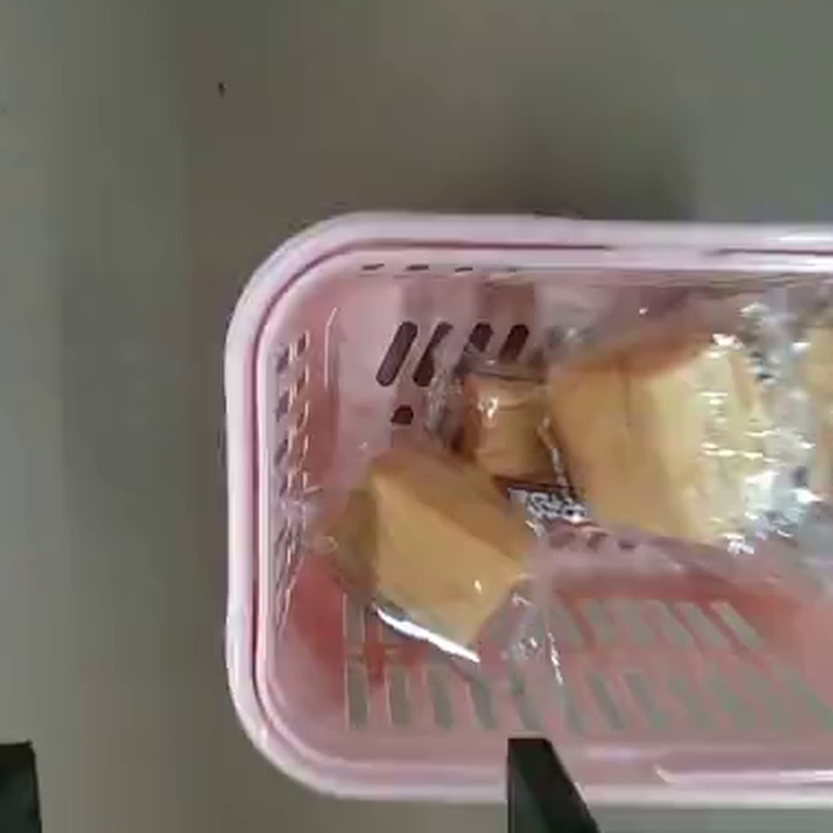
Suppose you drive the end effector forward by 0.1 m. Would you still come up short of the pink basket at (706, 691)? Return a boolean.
True
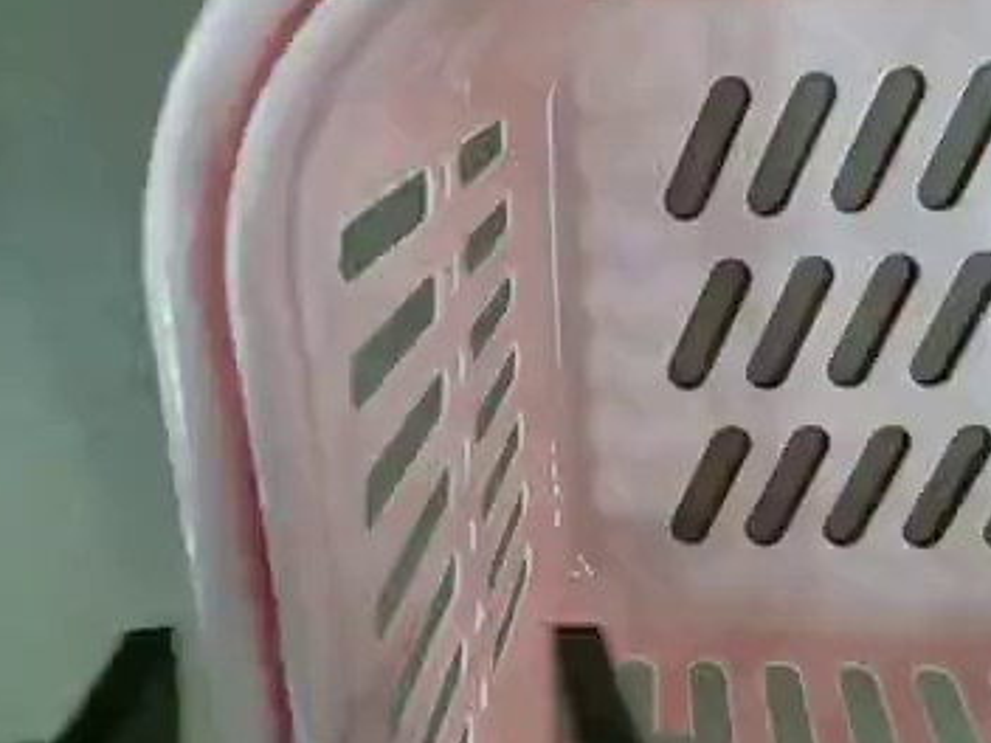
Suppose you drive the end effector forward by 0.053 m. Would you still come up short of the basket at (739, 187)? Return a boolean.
True
